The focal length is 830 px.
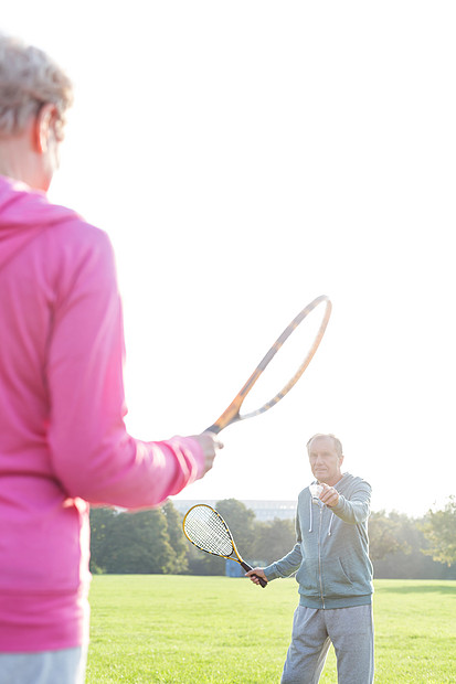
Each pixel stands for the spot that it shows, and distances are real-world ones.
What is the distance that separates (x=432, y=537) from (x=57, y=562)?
67952 millimetres

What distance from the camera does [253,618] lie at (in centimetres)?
2222

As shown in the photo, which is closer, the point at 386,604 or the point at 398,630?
the point at 398,630

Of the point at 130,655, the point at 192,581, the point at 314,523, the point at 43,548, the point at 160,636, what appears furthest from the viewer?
the point at 192,581

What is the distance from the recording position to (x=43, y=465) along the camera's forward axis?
1547 millimetres

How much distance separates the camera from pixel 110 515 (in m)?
65.4

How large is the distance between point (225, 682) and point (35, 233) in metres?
9.93

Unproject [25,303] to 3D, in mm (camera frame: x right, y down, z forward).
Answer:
(-372, -70, 1530)

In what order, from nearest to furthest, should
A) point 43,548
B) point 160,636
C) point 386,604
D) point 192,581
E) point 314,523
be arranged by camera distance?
point 43,548 < point 314,523 < point 160,636 < point 386,604 < point 192,581

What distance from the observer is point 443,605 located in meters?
29.9

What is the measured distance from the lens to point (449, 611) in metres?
26.6

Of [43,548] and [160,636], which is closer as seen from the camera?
[43,548]

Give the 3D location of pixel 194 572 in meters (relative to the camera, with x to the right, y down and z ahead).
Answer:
(-2.72, 18.93, 68.31)

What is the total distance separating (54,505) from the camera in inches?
60.7

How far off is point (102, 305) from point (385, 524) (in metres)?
72.8

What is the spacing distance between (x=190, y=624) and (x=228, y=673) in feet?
28.9

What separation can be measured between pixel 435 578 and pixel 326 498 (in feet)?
235

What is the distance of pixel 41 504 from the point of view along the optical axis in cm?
152

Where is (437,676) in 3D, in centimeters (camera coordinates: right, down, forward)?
(290, 463, 1147)

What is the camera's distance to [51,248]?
155 cm

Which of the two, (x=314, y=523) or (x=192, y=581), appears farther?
(x=192, y=581)

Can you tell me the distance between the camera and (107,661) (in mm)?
12078

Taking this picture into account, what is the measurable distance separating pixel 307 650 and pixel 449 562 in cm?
6146
